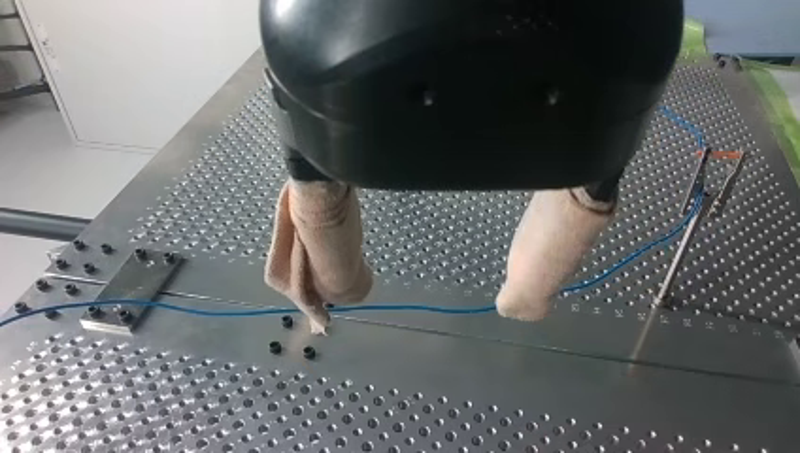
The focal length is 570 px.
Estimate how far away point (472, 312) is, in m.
0.529
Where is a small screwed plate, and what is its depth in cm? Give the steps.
Position in the image: (133, 291)
Edges: (101, 332), (163, 251)
Size in pixels = sqrt((163 - 101)**2 + (332 - 251)**2) = 102 px
Physical size ~ 10.2 cm
Distance from the camera = focal length * physical size / size in pixels = 570 * 10.2 / 102 = 57.0 cm
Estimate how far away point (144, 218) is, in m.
0.630
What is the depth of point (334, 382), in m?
0.468
